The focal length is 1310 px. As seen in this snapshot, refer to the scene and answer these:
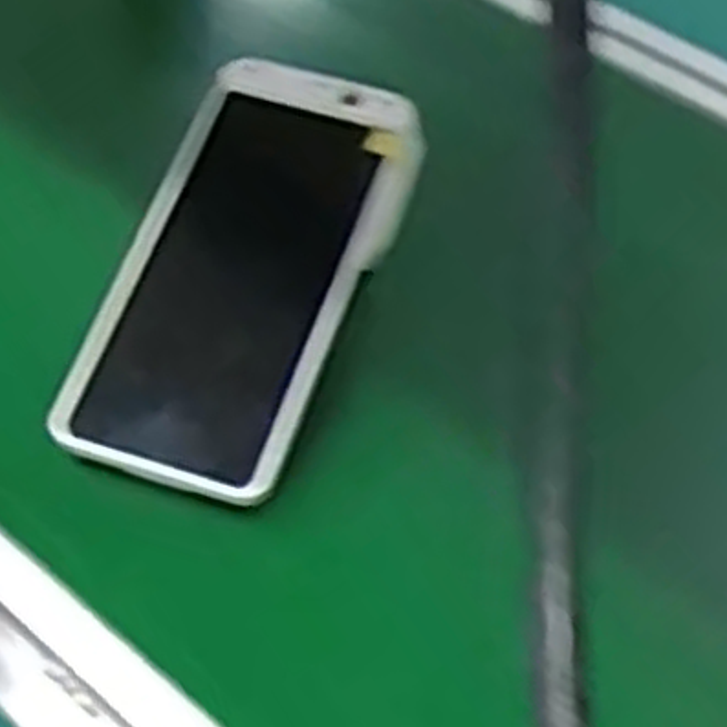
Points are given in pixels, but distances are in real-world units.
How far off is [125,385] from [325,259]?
87mm

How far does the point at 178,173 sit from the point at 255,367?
10.3cm

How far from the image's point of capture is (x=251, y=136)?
0.531m

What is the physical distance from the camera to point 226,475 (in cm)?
45.4

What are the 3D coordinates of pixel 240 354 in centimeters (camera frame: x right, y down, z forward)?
(-4.4, -0.3, 46.7)

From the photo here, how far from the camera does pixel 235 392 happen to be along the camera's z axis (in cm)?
46.3

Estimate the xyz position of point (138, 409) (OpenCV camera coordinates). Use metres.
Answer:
(-0.081, 0.016, 0.469)

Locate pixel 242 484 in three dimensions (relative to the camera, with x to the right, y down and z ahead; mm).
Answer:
(-42, 42, 452)

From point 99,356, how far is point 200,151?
3.97 inches

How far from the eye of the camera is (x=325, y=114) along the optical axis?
537mm

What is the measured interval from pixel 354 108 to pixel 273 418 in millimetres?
147

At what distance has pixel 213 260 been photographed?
0.499 m

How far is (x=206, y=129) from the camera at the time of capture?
54.1cm

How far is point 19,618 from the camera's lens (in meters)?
0.427

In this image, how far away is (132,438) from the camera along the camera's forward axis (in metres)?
0.460

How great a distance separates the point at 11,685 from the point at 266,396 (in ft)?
0.424

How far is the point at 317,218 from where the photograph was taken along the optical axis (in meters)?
0.504
